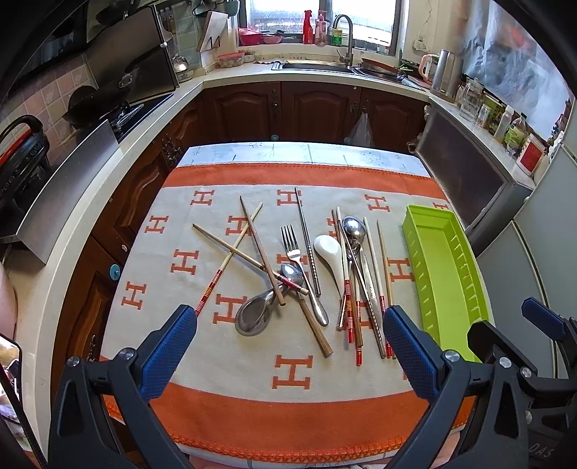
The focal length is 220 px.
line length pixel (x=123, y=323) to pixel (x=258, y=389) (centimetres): 23.4
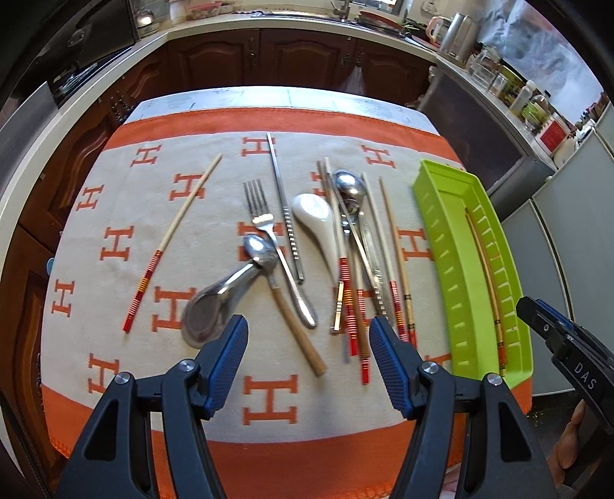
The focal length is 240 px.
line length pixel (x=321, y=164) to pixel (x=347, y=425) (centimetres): 29.9
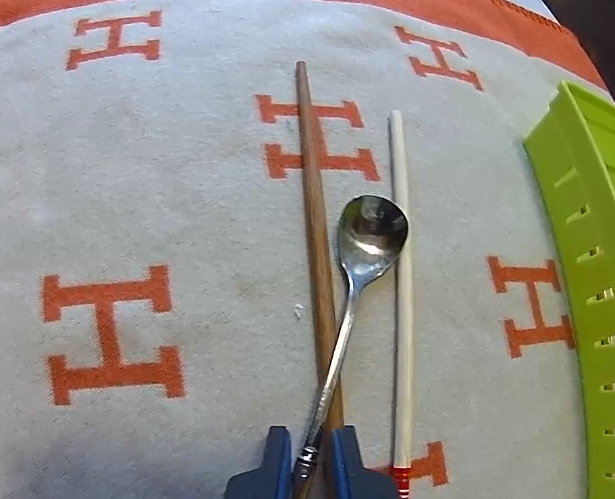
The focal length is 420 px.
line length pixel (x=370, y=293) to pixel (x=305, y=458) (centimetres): 6.3
